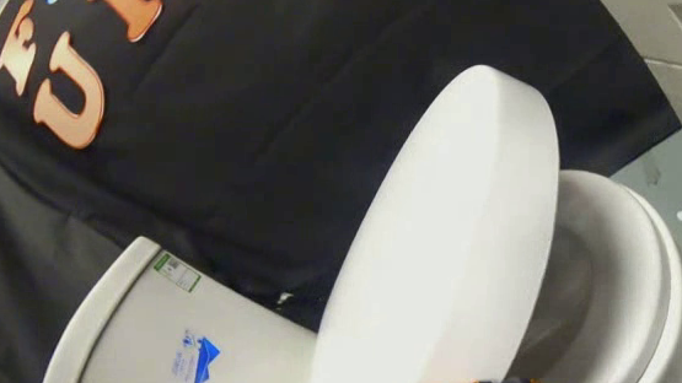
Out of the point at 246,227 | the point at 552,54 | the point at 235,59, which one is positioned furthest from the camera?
the point at 246,227

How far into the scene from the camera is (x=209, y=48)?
3.130ft

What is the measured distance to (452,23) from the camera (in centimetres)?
79.3

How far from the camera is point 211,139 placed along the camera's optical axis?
1.096 meters

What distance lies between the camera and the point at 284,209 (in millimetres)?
1172

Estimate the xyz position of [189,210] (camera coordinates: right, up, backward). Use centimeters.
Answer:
(-52.3, -5.9, -125.9)

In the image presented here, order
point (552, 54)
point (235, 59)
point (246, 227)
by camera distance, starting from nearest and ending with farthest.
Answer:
point (552, 54)
point (235, 59)
point (246, 227)

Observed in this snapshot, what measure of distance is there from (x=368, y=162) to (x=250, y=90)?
39.1cm

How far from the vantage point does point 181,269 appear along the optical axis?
630 mm

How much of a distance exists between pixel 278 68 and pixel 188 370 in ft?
2.545

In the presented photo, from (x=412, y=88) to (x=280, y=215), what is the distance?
568mm

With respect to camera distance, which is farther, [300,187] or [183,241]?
[183,241]

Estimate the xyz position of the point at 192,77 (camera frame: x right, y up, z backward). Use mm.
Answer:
(-449, 351, -1009)

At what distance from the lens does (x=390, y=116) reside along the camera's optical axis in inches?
37.40

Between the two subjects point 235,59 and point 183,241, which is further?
point 183,241

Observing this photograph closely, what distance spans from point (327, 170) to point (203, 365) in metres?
0.698

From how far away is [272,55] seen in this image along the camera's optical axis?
0.930 metres

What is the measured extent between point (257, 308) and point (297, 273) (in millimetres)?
646

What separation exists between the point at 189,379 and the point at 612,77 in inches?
42.71

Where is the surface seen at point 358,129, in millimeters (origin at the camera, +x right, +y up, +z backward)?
(37, 176, -988)

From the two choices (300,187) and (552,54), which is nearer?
(552,54)

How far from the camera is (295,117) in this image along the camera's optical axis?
100.7 cm

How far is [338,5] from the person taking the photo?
0.830 metres
